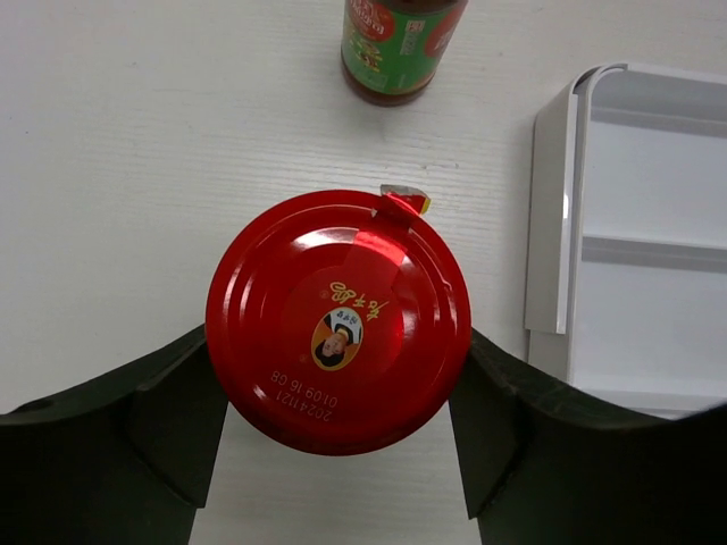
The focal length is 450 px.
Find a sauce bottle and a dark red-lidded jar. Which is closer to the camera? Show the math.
Sauce bottle: pixel (394, 40), depth ≈ 18.7 cm
Dark red-lidded jar: pixel (339, 303), depth ≈ 10.5 cm
Comparison: 10.5 < 18.7
Closer: dark red-lidded jar
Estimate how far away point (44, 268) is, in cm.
23.3
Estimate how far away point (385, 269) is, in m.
0.106
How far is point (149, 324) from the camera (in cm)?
23.5
